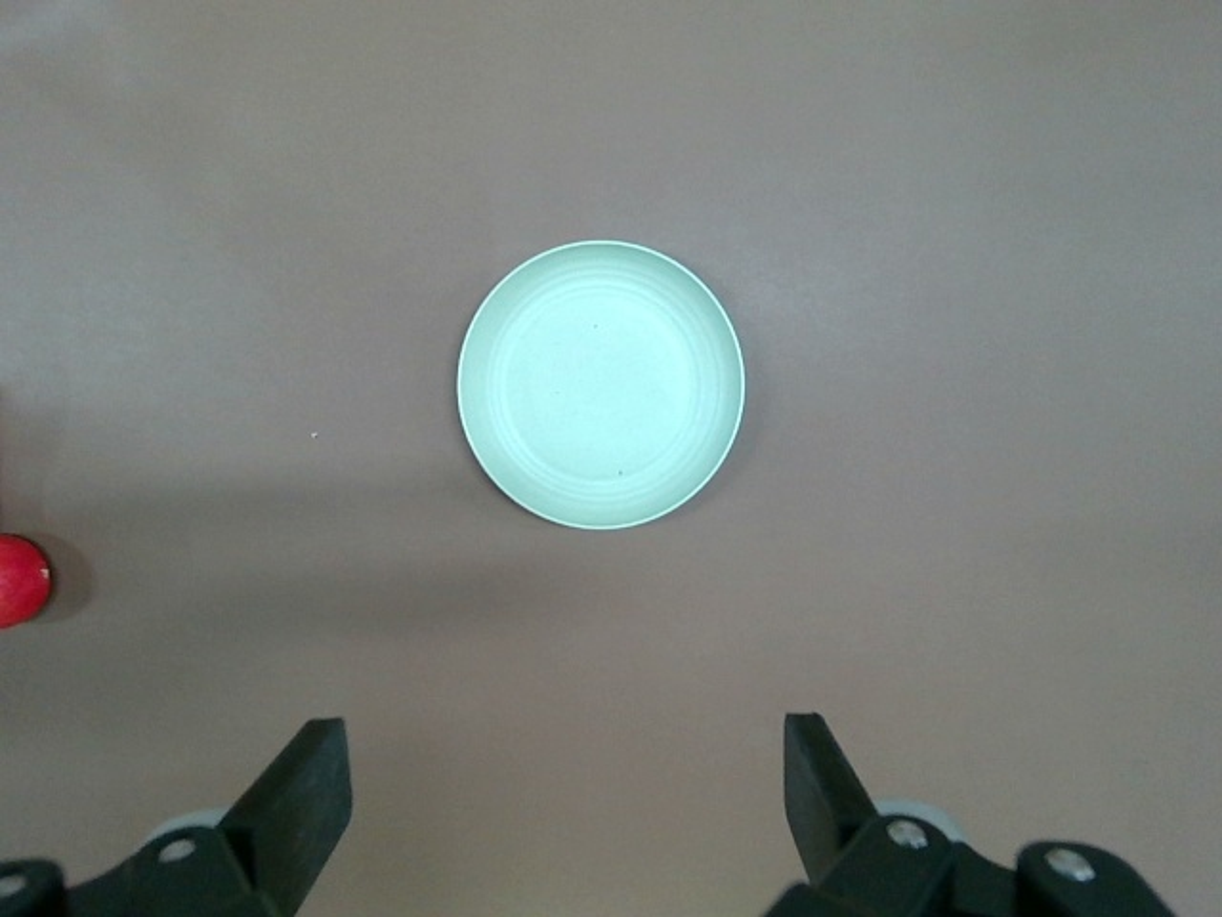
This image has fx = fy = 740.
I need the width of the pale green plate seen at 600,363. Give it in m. Probably around 0.226 metres.
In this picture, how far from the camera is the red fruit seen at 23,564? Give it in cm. The depth is 57.1 centimetres.
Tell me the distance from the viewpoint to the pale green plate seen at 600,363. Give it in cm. Somewhere near 59.7 centimetres.
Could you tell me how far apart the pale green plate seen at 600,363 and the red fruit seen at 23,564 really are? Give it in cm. It comes to 47.8 centimetres.
